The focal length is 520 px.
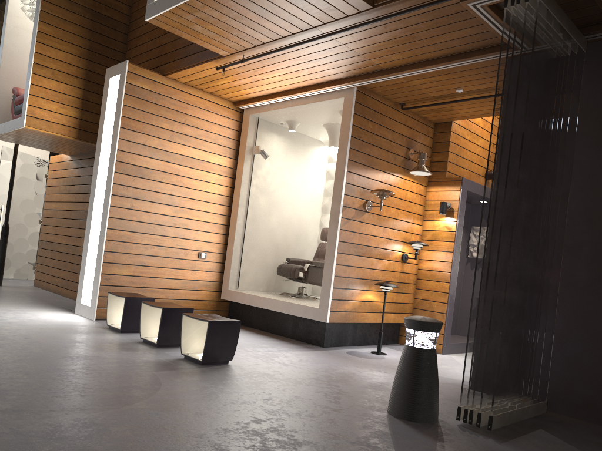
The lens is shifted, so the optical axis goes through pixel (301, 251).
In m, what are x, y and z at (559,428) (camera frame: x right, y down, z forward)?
(1.86, 1.28, 3.75)

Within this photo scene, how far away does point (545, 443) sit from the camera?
336 centimetres

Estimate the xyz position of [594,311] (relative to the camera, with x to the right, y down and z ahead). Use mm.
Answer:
(2310, 473, 4097)

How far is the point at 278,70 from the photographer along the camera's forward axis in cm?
582

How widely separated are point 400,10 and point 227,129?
3544 mm

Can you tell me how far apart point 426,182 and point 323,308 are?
2.45m

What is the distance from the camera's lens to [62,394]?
3147mm

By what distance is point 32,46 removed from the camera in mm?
6555

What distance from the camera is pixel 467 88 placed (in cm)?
567

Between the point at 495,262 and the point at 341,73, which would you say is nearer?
the point at 495,262

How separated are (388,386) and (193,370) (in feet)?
5.41

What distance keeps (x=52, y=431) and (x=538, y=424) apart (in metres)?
3.24

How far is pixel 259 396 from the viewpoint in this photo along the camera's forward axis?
366 centimetres

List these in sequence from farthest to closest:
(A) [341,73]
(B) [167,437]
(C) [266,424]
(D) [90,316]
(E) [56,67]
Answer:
1. (E) [56,67]
2. (D) [90,316]
3. (A) [341,73]
4. (C) [266,424]
5. (B) [167,437]

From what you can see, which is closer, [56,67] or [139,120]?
[139,120]

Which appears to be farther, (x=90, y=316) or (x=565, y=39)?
(x=90, y=316)

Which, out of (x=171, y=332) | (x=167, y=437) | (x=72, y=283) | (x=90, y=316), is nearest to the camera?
(x=167, y=437)

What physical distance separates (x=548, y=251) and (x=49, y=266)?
7657mm

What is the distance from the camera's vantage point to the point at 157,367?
415cm

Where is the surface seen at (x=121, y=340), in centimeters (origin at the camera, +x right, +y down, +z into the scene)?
(-175, 87, 509)

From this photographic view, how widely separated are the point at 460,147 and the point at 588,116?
2.88m

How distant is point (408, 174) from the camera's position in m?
6.78

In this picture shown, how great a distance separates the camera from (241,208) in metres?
7.24
